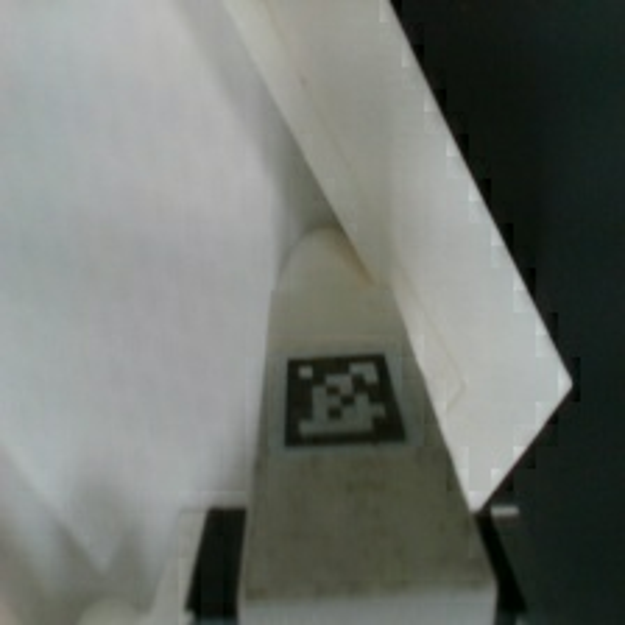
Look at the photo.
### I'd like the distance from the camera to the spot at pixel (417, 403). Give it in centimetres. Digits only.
7.6

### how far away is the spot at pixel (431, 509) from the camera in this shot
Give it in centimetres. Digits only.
6.2

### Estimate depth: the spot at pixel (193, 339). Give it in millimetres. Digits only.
148

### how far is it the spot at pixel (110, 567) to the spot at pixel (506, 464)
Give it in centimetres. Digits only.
14.4

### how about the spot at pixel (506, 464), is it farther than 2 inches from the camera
Yes.

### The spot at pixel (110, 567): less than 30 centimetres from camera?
Yes.

